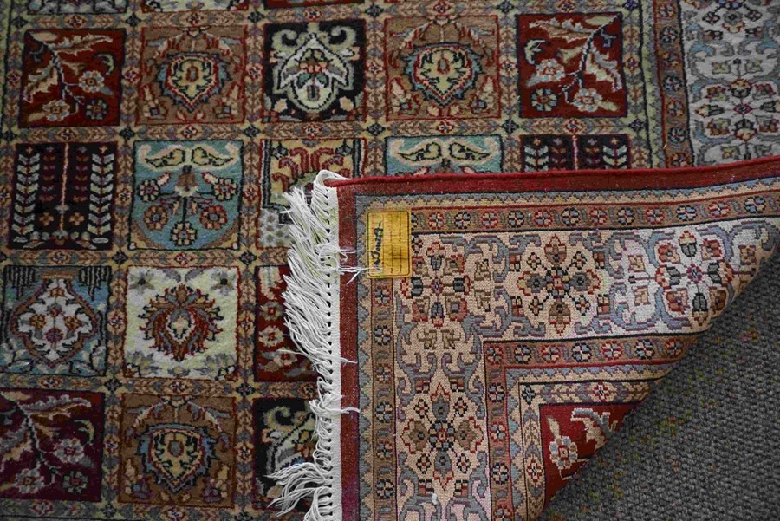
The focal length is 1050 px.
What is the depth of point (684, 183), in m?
1.37
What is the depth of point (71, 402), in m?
1.42
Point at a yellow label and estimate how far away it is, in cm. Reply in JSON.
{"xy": [389, 244], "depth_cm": 138.6}
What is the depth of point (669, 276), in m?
1.34
